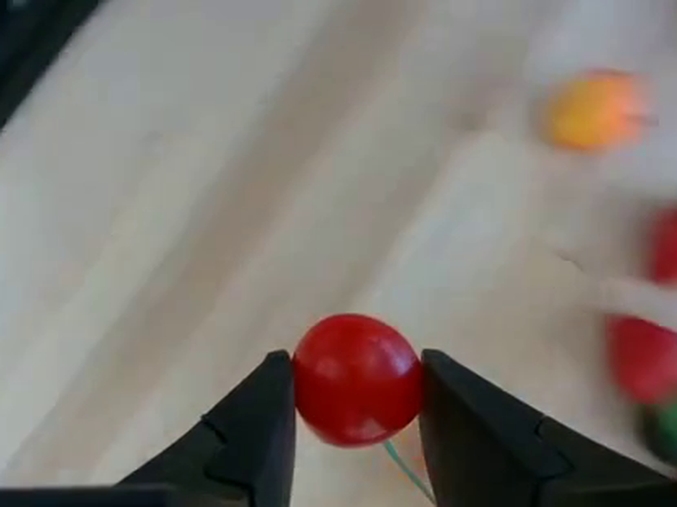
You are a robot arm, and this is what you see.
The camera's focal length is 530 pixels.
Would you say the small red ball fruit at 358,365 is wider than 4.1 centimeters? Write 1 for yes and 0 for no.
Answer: 0
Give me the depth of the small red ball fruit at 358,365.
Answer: 9.2 centimeters
